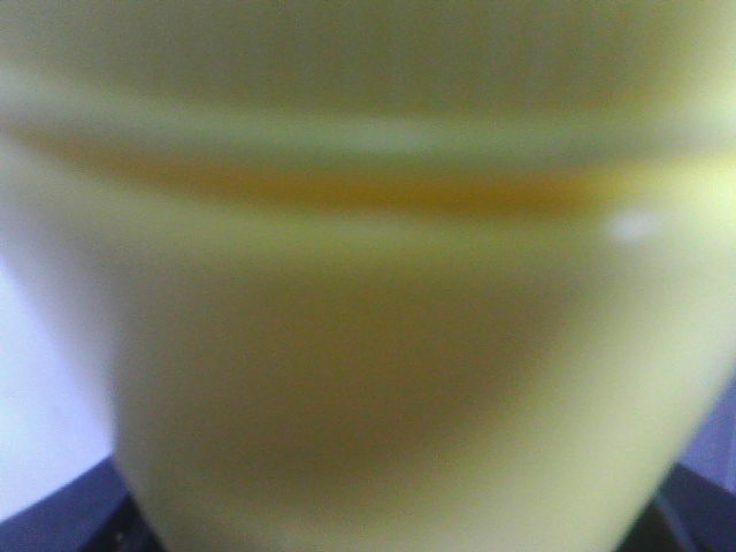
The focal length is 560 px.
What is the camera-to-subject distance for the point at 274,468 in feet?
0.278

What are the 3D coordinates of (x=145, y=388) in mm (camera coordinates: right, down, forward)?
(-35, 20, 91)

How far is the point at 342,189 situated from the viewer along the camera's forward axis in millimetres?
152

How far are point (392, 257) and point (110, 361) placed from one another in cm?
6.5

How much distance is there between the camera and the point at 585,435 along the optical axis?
10.1cm

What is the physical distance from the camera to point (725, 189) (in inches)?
7.22

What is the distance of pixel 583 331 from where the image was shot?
12.6 cm

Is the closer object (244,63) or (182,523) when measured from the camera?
(182,523)

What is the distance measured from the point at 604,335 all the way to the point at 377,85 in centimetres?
11.5

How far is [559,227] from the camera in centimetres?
15.2

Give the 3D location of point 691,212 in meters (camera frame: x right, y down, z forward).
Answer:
(0.102, -0.016, 0.178)

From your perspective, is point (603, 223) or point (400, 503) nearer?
point (400, 503)

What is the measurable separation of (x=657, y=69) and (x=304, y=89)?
148mm

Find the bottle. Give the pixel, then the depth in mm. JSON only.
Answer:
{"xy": [368, 346], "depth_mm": 96}

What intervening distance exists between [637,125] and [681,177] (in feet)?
0.334

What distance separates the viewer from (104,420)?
12.8cm

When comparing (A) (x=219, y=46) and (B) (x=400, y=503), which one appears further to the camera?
(A) (x=219, y=46)

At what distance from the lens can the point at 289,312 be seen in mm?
110
